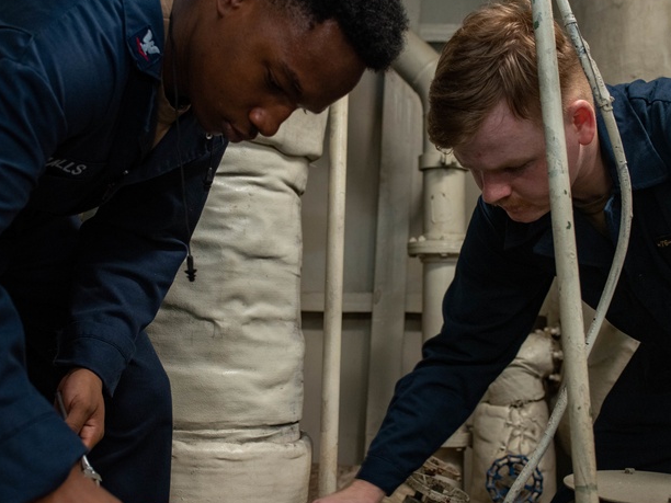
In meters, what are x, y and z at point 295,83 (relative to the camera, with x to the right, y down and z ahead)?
(-0.05, -0.20, 0.92)

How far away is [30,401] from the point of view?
0.66 m

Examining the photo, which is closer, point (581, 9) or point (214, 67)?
point (214, 67)

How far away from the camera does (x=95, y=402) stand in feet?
3.31

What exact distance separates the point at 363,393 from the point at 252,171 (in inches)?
39.5

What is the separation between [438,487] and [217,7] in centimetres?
116

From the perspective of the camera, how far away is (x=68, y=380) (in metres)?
1.00

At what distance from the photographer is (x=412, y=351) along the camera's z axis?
7.62ft

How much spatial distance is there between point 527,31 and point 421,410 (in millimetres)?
581

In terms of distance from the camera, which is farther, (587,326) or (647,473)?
(587,326)

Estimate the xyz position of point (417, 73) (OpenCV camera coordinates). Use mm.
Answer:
(217, -475, 2109)

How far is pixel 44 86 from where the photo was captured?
2.51 ft

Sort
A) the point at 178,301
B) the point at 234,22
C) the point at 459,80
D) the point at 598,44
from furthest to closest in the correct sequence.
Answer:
the point at 598,44 → the point at 178,301 → the point at 459,80 → the point at 234,22

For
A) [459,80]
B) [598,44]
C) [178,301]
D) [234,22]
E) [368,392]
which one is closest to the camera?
[234,22]

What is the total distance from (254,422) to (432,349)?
0.39m

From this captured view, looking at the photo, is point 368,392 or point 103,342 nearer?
point 103,342

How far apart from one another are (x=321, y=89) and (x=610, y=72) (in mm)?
1164

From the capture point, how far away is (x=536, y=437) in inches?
74.0

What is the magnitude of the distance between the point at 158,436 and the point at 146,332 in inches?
11.3

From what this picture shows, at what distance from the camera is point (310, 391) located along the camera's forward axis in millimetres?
2305

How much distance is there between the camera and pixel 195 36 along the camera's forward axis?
3.16 ft

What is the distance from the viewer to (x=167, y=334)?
4.78 ft

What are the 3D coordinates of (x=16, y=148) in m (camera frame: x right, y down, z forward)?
(-0.31, -0.10, 0.75)
